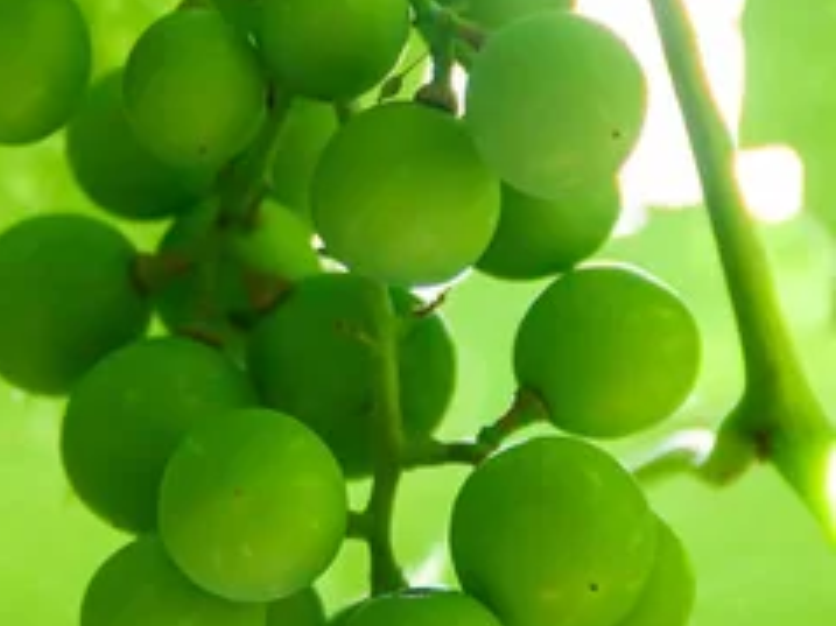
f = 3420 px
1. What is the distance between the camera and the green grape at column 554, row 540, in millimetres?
~240 mm
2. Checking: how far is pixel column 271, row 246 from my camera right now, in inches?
~10.9 in
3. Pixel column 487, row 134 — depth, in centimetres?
~24.4 cm
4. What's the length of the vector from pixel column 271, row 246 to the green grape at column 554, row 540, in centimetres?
~4.5 cm
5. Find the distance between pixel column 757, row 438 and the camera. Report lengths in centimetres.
~25.8 cm
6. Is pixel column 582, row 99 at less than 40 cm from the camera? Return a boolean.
true
